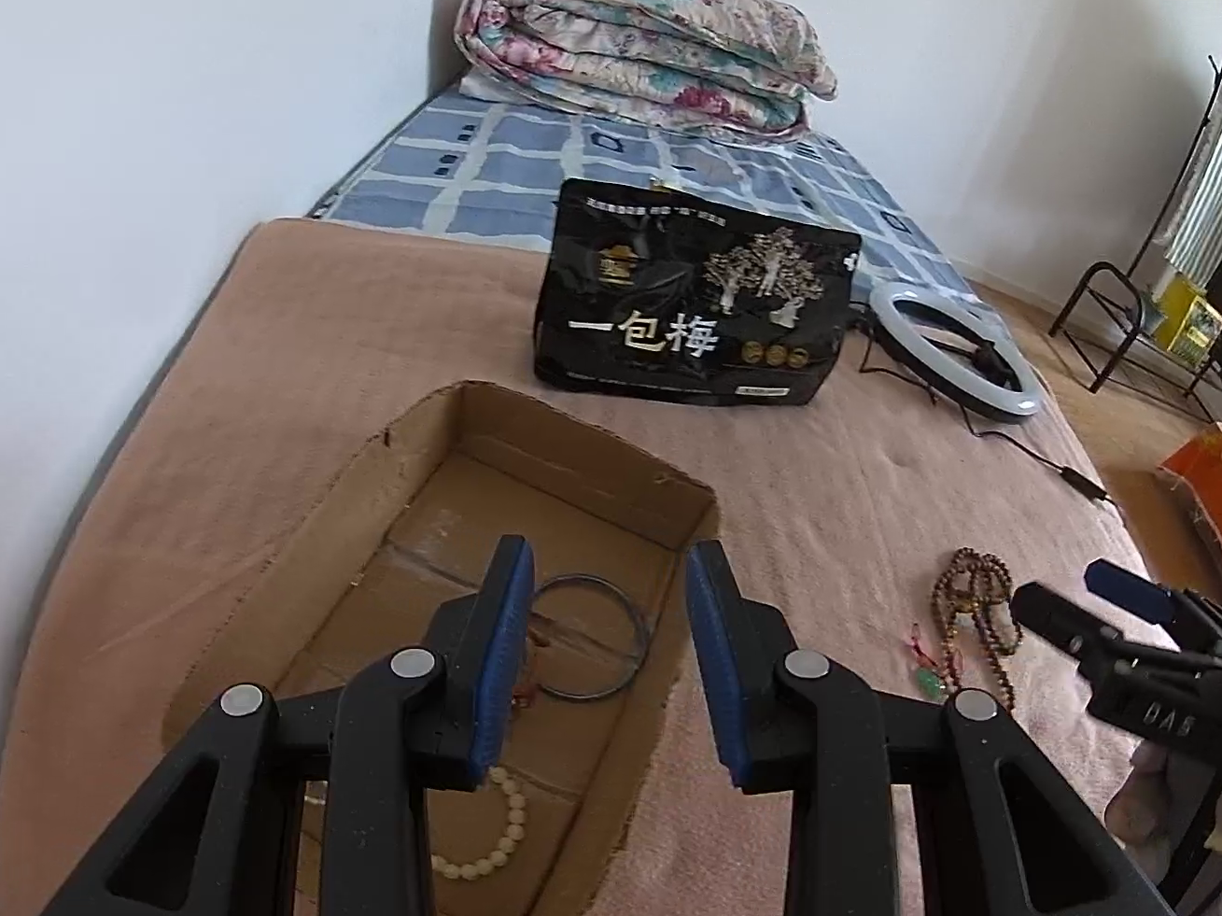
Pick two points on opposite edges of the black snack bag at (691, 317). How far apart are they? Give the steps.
Actual size ≈ 15.0 cm
Opposite edges: (678, 401), (710, 201)
Size in the image = sqrt((710 - 678)^2 + (401 - 201)^2) = 203 px
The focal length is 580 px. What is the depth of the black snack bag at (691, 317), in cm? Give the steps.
Distance from the camera = focal length * actual size / size in the image = 580 * 15.0 / 203 = 42.9 cm
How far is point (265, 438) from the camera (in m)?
0.33
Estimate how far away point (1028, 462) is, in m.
0.49
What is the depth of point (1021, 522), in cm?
42.4
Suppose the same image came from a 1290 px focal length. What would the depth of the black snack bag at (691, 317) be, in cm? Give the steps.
Distance from the camera = focal length * actual size / size in the image = 1290 * 15.0 / 203 = 95.3 cm
